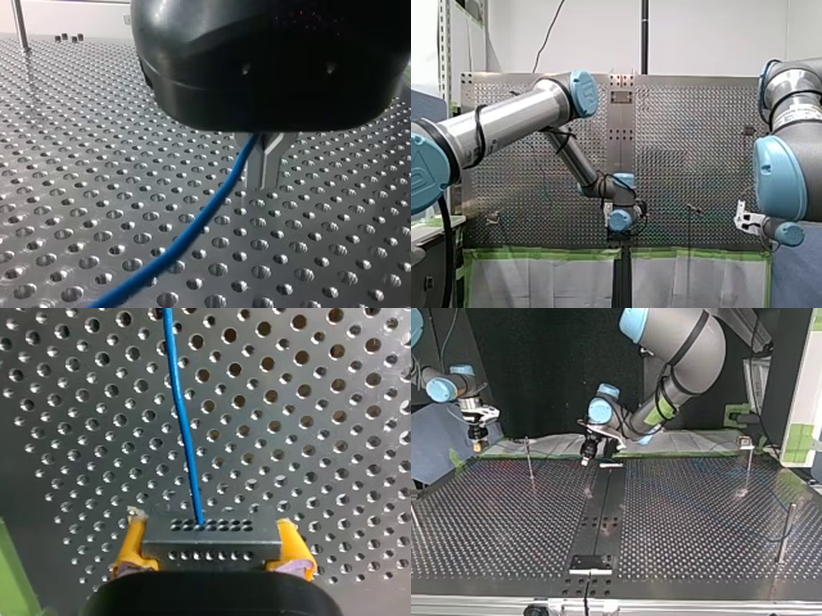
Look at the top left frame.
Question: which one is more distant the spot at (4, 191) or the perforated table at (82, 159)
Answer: That's the perforated table at (82, 159).

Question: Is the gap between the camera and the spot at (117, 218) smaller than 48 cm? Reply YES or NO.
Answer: YES

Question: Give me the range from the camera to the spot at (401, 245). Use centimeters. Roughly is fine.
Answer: It's roughly 20 cm from the lens.

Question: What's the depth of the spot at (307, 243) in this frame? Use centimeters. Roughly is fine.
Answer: It's 20 cm away.

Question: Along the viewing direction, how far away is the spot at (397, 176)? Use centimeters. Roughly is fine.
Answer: Its depth is about 27 cm.

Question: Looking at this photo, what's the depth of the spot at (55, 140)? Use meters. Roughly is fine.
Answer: Close to 0.31 m.

